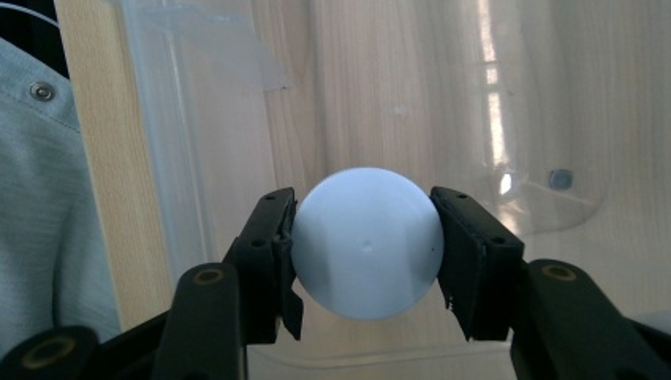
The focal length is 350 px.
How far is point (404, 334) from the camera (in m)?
0.192
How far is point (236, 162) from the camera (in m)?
0.181
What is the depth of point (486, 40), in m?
0.169
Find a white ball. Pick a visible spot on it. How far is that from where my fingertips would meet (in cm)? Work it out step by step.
Where the fingertips would meet: pixel (362, 210), depth ≈ 11.2 cm
White ball: pixel (364, 243), depth ≈ 8.7 cm
Forward = object depth − fingertip depth = 8.7 − 11.2 = -2.5 cm
Right of the fingertips ≈ -0.1 cm
Down from the fingertips ≈ 0.7 cm
Distance = √(forward² + right² + down²) = √((-2.5)² + (-0.1)² + 0.7²) = 2.6 cm
